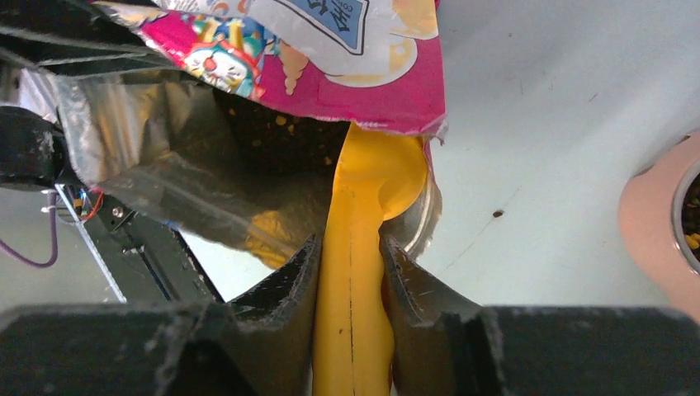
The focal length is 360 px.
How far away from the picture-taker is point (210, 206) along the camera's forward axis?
22.0cm

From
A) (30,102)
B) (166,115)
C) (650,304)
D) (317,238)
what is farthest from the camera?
(30,102)

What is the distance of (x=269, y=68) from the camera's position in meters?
0.153

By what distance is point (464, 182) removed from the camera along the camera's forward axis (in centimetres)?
37.9

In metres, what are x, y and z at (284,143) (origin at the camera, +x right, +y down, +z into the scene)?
(-0.066, -0.053, 0.344)

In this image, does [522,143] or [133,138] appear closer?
[133,138]

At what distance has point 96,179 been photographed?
0.618 ft

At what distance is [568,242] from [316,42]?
0.318 meters

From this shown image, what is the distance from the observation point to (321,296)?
108mm

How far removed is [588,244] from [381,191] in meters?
0.288

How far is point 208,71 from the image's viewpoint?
0.145m

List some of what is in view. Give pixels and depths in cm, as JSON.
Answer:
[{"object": "yellow scoop", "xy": [355, 273], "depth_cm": 11.4}, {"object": "pink bowl", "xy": [652, 223], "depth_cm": 29.9}]

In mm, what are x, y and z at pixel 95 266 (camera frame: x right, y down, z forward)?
(-371, 97, 506)

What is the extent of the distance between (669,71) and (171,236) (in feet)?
1.921

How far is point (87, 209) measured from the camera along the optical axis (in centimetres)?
50.7

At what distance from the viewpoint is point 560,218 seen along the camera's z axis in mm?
353

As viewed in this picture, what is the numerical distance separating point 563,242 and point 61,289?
26.52 inches

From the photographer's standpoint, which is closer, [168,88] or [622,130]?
[168,88]
